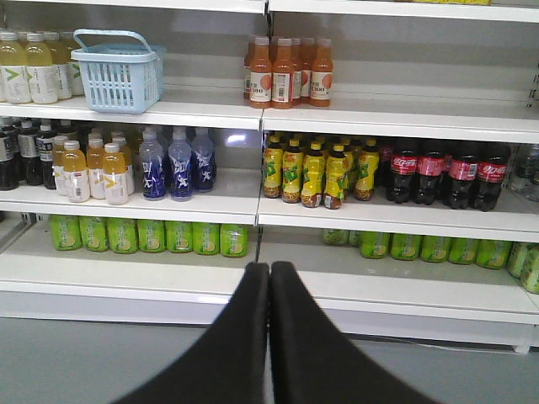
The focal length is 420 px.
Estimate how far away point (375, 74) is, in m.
1.256
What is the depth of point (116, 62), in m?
1.042
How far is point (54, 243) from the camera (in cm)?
148.5
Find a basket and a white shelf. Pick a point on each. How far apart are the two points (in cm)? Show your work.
Basket: at (119, 71), depth ≈ 106.4 cm
White shelf: at (211, 114), depth ≈ 103.2 cm
Gap across the image ≈ 26.4 cm
Depth gap = 106.4 − 103.2 = 3.2 cm
Straight-line distance = √(gap across the image² + depth gap²) = √(26.4² + 3.2²) = 26.6 cm
